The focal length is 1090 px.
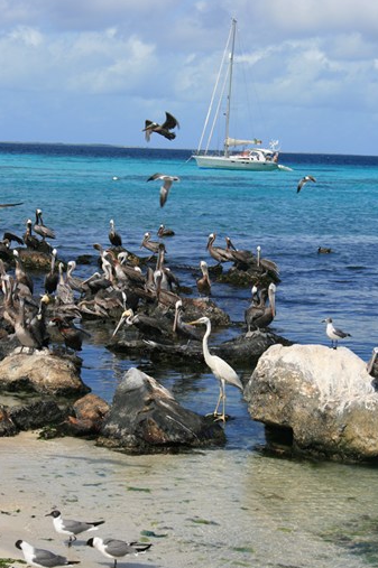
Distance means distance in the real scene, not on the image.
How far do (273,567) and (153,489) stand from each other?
2346 mm

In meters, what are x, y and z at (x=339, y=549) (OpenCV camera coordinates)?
(1.57, 2.77, 11.40)

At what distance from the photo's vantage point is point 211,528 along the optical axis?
1175 cm

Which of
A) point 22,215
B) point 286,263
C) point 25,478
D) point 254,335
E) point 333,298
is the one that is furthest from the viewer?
point 22,215

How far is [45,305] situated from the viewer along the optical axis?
760 inches

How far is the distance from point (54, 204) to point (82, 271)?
29902 millimetres

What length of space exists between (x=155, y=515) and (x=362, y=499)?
2.61 metres

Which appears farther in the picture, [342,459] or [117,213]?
[117,213]

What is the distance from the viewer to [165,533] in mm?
11446

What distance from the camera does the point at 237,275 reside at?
3089 centimetres

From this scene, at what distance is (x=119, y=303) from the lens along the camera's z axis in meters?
23.9

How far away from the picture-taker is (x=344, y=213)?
6487 cm

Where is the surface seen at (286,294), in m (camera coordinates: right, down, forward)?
(2.66, 0.28, 29.76)

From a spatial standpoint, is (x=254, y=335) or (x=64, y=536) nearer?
(x=64, y=536)

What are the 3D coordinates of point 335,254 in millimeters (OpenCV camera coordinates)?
(5466, -1085, 40590)

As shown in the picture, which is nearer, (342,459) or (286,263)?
(342,459)

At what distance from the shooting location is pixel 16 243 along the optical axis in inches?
1587

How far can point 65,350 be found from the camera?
19.7 metres

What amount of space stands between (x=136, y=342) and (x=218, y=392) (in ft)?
10.1

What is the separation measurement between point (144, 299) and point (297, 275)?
10.5m

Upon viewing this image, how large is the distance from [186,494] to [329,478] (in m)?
2.00

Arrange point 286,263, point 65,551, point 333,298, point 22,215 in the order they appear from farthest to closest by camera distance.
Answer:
point 22,215
point 286,263
point 333,298
point 65,551

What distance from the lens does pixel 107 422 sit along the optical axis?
1460 cm
